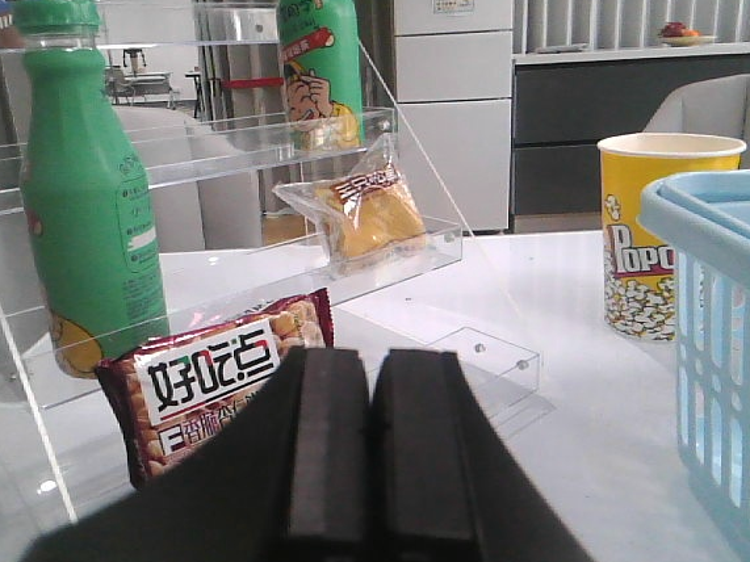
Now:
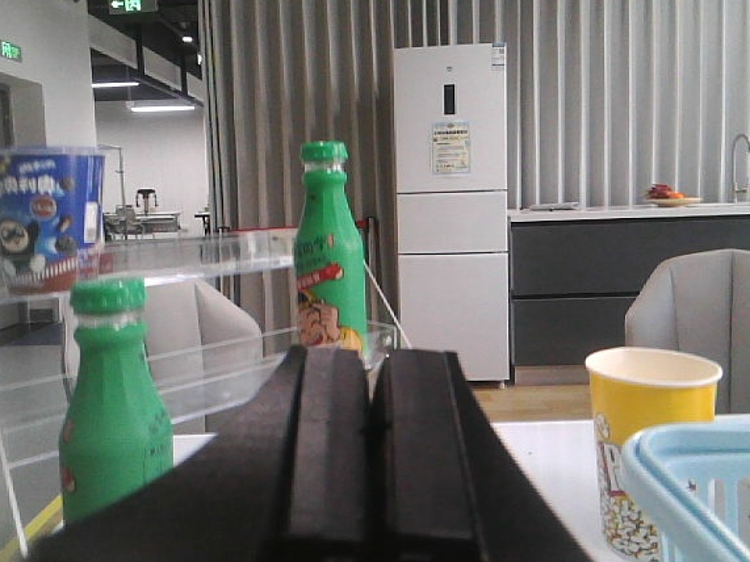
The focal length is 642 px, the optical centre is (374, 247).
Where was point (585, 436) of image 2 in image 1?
[588, 243]
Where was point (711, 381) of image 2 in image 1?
[733, 152]
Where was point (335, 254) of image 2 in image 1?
[324, 16]
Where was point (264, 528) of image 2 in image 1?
on the gripper
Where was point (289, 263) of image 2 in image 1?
[275, 38]
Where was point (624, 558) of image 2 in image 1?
[626, 338]
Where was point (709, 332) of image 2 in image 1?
hidden
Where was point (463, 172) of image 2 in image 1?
[466, 10]
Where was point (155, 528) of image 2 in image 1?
on the gripper
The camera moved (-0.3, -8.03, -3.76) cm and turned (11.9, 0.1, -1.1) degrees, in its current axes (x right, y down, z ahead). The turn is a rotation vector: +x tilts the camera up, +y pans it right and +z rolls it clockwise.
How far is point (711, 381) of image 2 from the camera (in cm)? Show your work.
In image 1: (733, 152)
Lens distortion: small
Corrected for the turn = (733, 152) rotated by (-11.9, -0.1, 1.1) degrees = (729, 293)
Shift in y = 293 - 381 = -88 px
Pixels from centre = 293 - 247 = 46 px
Depth = (focal length * move down - pixels from centre * move ahead) / shift = (642 * (-8.03) - 46 * (-3.76)) / (-88) = (-5155.26 - (-172.96)) / (-88) = -4982.3 / (-88) = 56.6 cm
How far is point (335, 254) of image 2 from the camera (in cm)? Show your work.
In image 1: (324, 16)
Lens distortion: small
Corrected for the turn = (324, 16) rotated by (-11.9, -0.1, 1.1) degrees = (328, 157)
Shift in y = 157 - 254 = -97 px
Pixels from centre = 157 - 247 = -90 px
Depth = (focal length * move down - pixels from centre * move ahead) / shift = (642 * (-8.03) - (-90) * (-3.76)) / (-97) = (-5155.26 - 338.4) / (-97) = -5493.66 / (-97) = 56.6 cm
